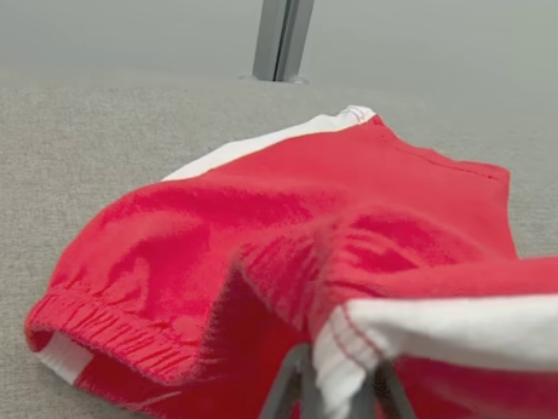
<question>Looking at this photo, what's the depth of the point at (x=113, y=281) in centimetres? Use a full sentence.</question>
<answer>The estimated depth of the point at (x=113, y=281) from the camera is 22.5 cm.</answer>
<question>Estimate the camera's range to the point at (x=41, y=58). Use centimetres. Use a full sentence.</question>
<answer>The estimated depth of the point at (x=41, y=58) from the camera is 73.0 cm.</answer>
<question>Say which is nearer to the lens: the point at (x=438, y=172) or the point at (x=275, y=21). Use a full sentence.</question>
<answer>Between the point at (x=438, y=172) and the point at (x=275, y=21), the one closer to the camera is the point at (x=438, y=172).</answer>
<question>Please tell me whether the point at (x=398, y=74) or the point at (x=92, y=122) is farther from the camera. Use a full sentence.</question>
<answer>Of the point at (x=398, y=74) and the point at (x=92, y=122), the one farther from the camera is the point at (x=398, y=74).</answer>
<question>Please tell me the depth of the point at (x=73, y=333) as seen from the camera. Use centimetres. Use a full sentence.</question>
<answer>Relative to the camera, the point at (x=73, y=333) sits at a depth of 20.6 cm.</answer>
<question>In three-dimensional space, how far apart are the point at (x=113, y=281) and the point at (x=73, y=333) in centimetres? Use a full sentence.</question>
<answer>The actual distance between the point at (x=113, y=281) and the point at (x=73, y=333) is close to 2.6 cm.</answer>
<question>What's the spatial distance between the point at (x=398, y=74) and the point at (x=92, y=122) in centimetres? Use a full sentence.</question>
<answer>A string stretched from the point at (x=398, y=74) to the point at (x=92, y=122) would measure 58.1 cm.</answer>
